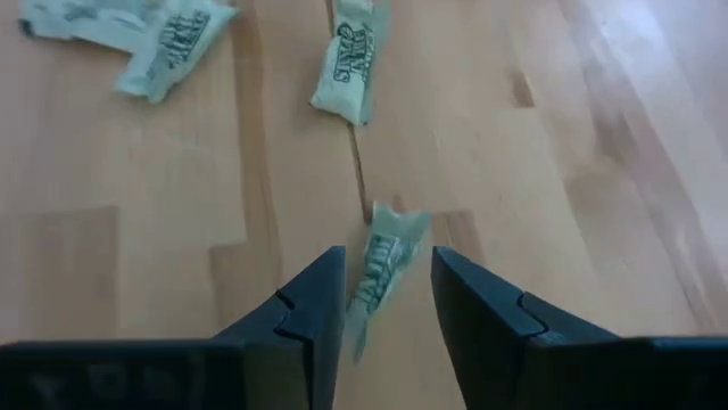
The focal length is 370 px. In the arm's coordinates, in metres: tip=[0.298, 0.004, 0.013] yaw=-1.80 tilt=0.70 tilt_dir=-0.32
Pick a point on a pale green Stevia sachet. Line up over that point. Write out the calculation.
Pale green Stevia sachet: pixel (398, 228)
Going straight down, the gripper lands at: (389, 276)
Gap right in the picture ≈ 0.004 m
Gap up in the picture ≈ 0.018 m
Picture right, in the arm's axes = (cos(yaw), sin(yaw)) = (cos(-1.80), sin(-1.80)) = (-0.227, -0.974)
Picture up, in the arm's axes = (-sin(yaw), cos(yaw)) = (0.974, -0.227)
Move = gap right × picture right + gap up × picture up = 0.004 × (-0.227, -0.974) + 0.018 × (0.974, -0.227) = (0.017, -0.008) m
New position = tip + move = (0.298, 0.004) + (0.017, -0.008) = (0.315, -0.004) m
Length of the move = √(0.017² + (-0.008)²) = 0.019 m
Lined up before moving (within 0.02 m)? 0.019 < 0.02, so yes
